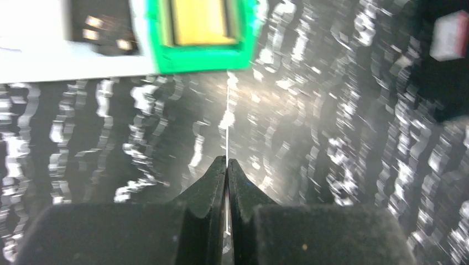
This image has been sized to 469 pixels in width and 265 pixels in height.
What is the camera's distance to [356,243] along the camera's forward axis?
0.100 feet

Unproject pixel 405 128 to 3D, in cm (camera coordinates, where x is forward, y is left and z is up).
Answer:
(38.8, -28.8, 1.1)

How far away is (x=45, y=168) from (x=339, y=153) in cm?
44.7

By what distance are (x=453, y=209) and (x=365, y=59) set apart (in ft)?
1.04

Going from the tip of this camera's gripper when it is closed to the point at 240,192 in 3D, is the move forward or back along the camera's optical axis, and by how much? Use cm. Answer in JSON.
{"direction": "back", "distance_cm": 5.9}

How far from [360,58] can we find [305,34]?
9.4 centimetres

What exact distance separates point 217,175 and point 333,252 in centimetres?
8.4

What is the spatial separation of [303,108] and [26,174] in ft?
1.38

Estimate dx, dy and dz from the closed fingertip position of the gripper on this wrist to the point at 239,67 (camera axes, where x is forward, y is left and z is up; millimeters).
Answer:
(171, -15, 108)

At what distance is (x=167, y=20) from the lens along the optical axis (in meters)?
0.31

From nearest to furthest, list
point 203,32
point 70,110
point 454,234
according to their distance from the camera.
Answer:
point 203,32 → point 70,110 → point 454,234

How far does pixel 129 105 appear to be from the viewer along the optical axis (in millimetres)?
344

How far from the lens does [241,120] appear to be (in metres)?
0.36

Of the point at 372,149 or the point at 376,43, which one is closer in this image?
the point at 376,43

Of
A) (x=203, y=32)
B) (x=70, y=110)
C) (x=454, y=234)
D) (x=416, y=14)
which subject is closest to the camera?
(x=203, y=32)

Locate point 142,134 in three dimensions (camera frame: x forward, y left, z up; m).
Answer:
(0.351, 0.129, 0.001)

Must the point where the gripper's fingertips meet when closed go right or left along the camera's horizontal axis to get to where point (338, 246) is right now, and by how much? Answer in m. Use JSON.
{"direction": "right", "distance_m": 0.016}

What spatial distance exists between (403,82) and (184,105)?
347 millimetres

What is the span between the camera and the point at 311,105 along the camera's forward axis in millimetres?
368

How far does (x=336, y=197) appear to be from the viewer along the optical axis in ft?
1.29

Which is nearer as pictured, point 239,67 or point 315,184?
point 239,67

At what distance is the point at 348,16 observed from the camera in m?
0.35

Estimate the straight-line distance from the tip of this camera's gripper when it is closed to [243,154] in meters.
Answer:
0.22

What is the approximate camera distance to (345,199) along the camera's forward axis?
0.40 meters

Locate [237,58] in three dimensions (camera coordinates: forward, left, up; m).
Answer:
(0.313, -0.010, 0.100)

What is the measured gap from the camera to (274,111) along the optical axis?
0.36 metres

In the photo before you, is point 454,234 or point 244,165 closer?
point 244,165
